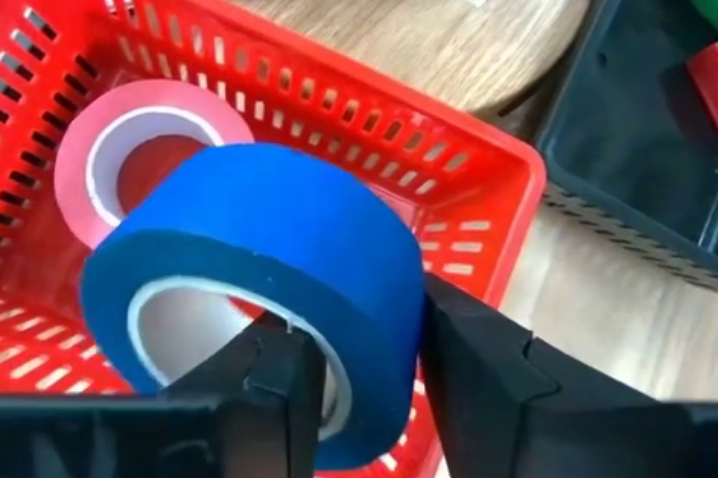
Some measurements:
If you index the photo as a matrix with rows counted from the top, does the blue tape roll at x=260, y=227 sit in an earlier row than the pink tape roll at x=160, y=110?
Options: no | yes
no
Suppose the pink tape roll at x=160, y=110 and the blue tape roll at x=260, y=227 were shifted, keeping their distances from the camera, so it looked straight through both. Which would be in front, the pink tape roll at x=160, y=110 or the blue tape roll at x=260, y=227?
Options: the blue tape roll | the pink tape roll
the blue tape roll
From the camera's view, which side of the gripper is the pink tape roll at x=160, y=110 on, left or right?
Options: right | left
left
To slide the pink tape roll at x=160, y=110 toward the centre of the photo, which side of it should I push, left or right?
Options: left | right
left
